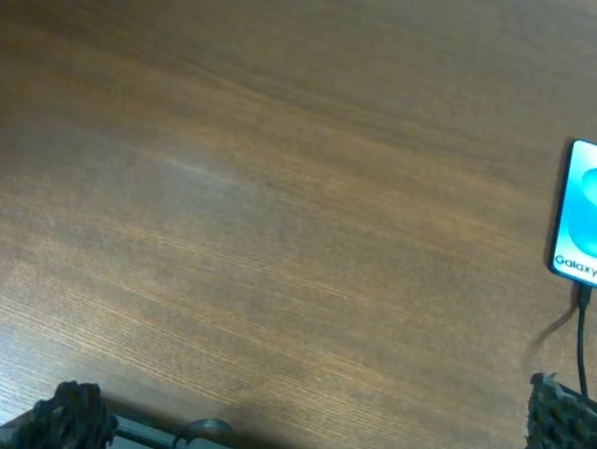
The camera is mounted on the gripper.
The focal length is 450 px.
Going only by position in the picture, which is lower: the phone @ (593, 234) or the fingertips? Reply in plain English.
In the picture, the fingertips appear lower than the phone @ (593, 234).
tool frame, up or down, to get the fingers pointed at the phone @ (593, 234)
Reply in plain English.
Go down.
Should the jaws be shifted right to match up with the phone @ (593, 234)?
Yes.
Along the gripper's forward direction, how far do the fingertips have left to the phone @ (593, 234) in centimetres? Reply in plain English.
About 32.6cm, forward only.
